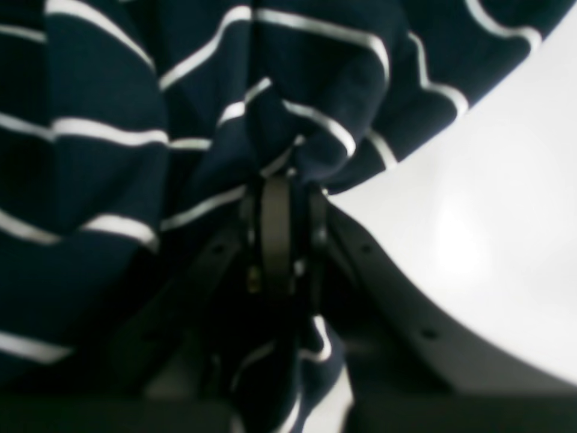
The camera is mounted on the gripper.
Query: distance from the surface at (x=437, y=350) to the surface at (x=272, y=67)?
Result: about 4.1 inches
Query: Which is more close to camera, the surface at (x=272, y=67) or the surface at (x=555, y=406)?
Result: the surface at (x=555, y=406)
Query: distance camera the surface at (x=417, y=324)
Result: about 2.4 inches
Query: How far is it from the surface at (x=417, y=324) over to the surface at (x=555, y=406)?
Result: about 0.9 inches
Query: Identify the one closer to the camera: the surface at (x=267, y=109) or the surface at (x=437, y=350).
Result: the surface at (x=437, y=350)
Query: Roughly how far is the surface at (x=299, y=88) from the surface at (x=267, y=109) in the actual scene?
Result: about 0.5 inches
